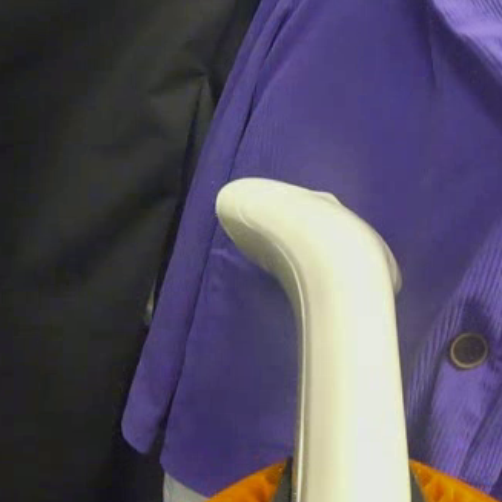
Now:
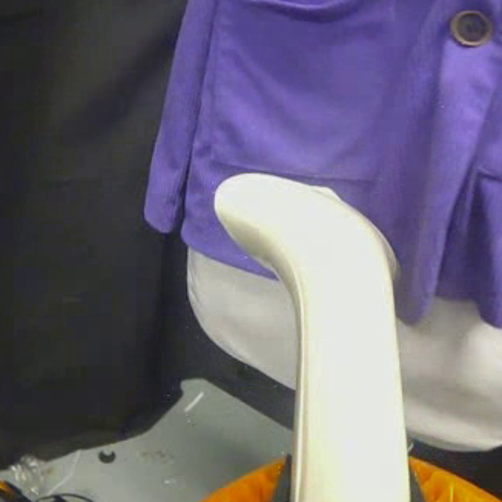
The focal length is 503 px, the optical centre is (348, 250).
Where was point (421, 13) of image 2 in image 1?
[420, 309]
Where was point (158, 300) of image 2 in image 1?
[112, 446]
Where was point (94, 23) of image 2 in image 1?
[74, 168]
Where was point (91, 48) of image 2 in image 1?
[69, 193]
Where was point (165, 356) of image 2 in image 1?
[114, 496]
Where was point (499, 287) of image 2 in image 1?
out of view
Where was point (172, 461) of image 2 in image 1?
out of view
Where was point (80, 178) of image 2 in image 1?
[45, 322]
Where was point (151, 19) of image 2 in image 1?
[132, 169]
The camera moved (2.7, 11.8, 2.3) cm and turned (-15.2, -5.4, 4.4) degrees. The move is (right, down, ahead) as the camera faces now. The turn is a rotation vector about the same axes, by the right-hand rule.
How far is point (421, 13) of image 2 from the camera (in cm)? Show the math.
Same point in image 1: (420, 309)
Lens distortion: too large to triangulate
Depth by eye ≈ 26.4 cm
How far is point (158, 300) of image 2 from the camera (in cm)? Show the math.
Same point in image 1: (112, 446)
Lens distortion: too large to triangulate
Depth by eye ≈ 106.5 cm
